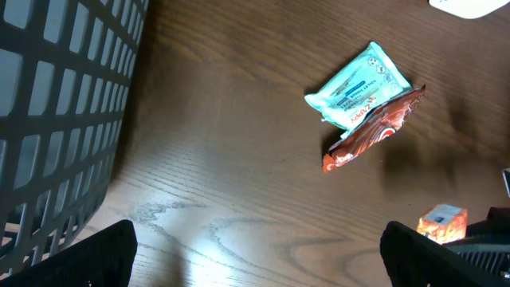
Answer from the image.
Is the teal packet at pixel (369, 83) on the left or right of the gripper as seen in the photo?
right

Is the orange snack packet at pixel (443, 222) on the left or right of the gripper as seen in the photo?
right

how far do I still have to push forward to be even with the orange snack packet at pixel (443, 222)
12.9 centimetres

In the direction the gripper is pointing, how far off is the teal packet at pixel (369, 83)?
26.9 centimetres

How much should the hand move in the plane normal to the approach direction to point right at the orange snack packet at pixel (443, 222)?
19.0 centimetres right and 11.3 centimetres down

